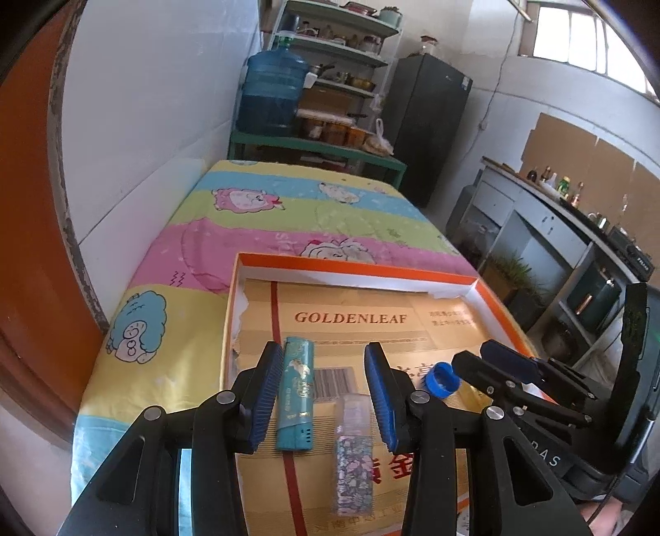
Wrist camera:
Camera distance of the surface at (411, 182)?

I'd say 83.7 in.

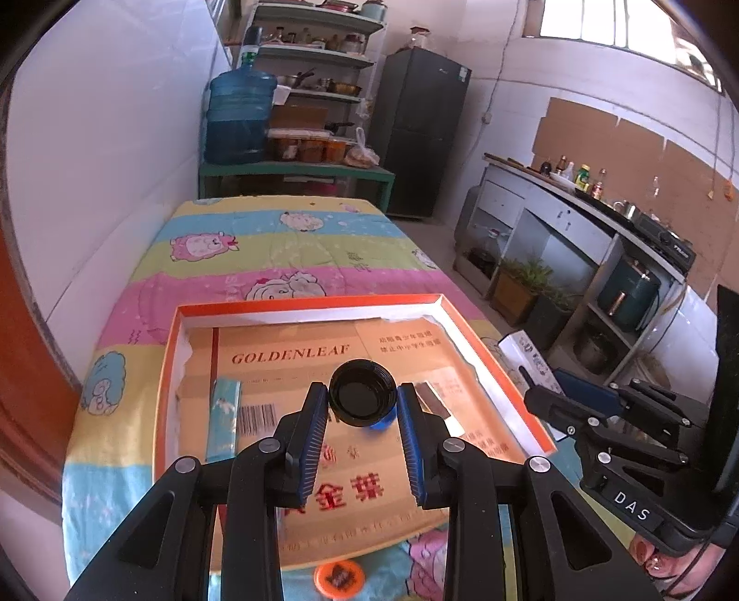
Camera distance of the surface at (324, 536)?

I'd say 5.7 in.

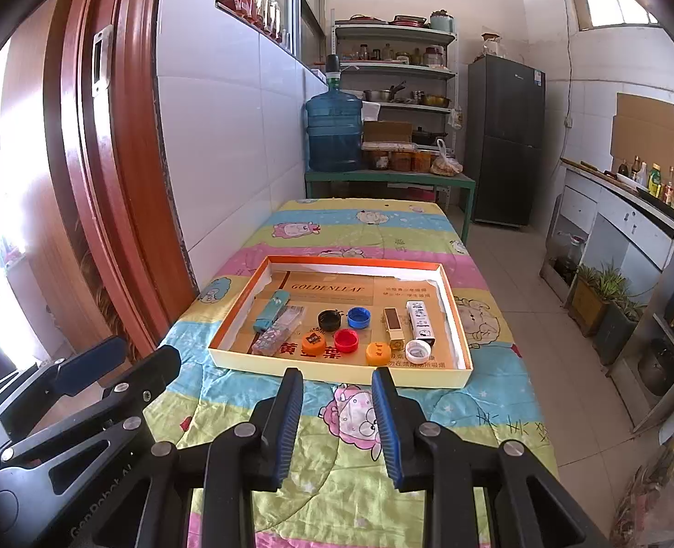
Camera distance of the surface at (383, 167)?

I'd say 51.0 in.

